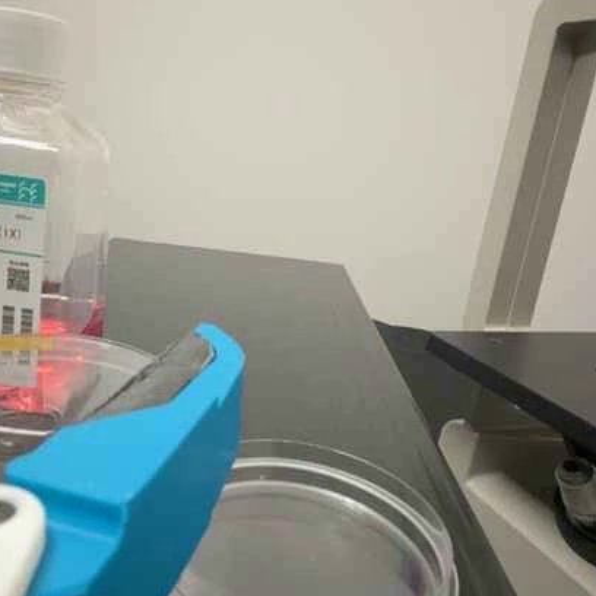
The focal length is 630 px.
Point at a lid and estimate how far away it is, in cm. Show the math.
Location: (22, 43)
Edges: (14, 74), (23, 9)
Apparent span = √((23 - 14)² + (74 - 9)²) = 66 px
Actual span ≈ 2.5 cm
Distance from the camera = focal length × actual span / apparent span = 630 × 2.5 / 66 = 23.9 cm
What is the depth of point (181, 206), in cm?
105.9
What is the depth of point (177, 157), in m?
1.04
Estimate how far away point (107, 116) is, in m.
1.03
